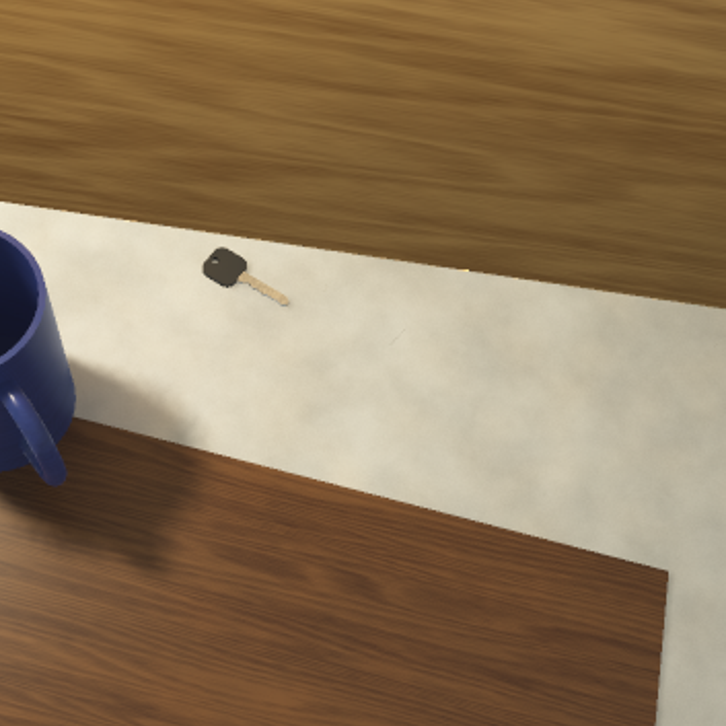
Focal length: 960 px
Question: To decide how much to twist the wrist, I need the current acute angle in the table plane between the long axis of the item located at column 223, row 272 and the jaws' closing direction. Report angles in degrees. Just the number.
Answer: 32

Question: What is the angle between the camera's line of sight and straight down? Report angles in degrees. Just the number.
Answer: 30

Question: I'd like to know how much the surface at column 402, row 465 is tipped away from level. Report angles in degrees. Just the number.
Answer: 0

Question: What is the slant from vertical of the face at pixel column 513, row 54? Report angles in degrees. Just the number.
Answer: 0

